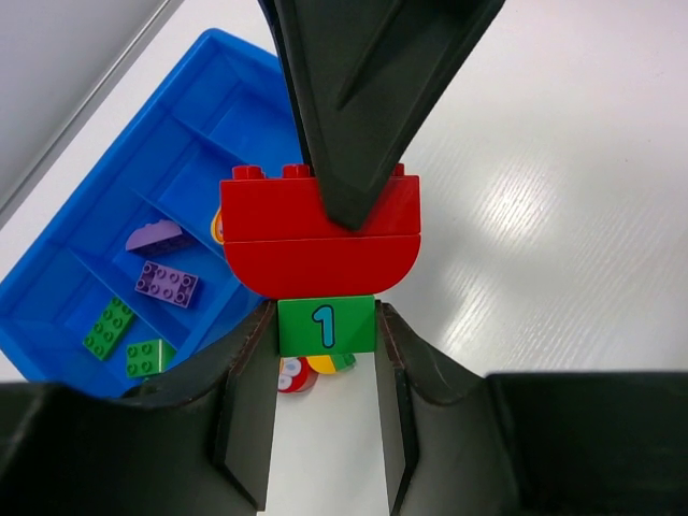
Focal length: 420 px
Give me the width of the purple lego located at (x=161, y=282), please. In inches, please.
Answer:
1.2
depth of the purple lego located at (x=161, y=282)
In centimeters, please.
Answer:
40.6
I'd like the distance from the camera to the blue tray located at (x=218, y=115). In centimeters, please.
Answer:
46.6
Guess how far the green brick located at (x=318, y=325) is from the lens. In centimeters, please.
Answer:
13.3
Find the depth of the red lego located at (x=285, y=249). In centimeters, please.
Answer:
12.7
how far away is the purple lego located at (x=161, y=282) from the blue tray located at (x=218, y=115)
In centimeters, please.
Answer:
19.5
